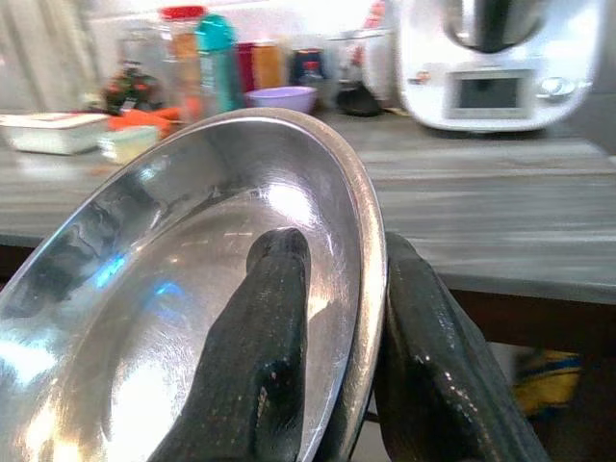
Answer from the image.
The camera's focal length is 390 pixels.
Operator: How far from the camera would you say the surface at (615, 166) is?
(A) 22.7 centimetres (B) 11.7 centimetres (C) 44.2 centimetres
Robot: (C) 44.2 centimetres
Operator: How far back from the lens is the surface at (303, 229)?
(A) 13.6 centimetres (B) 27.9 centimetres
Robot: (A) 13.6 centimetres
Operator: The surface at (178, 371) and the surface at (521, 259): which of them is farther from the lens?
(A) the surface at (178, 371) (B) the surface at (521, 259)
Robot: (B) the surface at (521, 259)
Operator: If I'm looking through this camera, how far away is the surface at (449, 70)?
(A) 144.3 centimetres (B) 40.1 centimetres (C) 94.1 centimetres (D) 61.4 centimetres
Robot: (D) 61.4 centimetres
